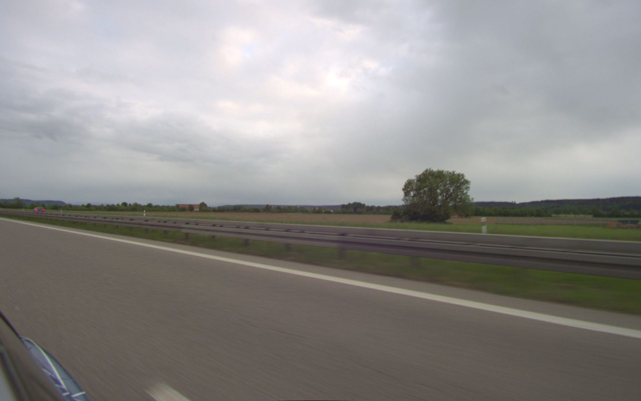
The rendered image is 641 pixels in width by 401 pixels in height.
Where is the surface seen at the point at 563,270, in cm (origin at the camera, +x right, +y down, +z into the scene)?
(403, 113, 541)

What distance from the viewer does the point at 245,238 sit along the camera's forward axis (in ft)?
34.9

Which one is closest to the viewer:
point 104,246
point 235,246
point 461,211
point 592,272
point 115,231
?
point 592,272

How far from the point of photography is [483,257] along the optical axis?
6.07m

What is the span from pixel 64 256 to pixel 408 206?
7450cm

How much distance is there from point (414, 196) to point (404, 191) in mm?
5270

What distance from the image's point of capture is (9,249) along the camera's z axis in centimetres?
1141

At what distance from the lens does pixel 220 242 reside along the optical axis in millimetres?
12346

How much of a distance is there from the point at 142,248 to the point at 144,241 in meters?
2.14

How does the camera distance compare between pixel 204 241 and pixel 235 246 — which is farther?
pixel 204 241

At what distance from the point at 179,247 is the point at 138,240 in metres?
3.92

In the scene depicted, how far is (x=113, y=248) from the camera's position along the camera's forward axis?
11.5 meters

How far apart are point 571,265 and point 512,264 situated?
2.66 feet

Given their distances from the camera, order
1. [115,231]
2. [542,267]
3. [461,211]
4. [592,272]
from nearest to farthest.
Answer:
[592,272]
[542,267]
[115,231]
[461,211]

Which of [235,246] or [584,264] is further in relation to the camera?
[235,246]

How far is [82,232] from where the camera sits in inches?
739

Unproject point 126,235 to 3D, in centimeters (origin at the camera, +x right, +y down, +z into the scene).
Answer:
(-918, 168, 1612)

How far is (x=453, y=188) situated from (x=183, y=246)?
7011 cm

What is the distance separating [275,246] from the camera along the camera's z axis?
10.7 metres

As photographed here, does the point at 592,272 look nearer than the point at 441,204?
Yes

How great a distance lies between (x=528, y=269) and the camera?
264 inches

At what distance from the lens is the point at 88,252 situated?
10.5 meters

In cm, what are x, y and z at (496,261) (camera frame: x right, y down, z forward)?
(321, 108, 591)
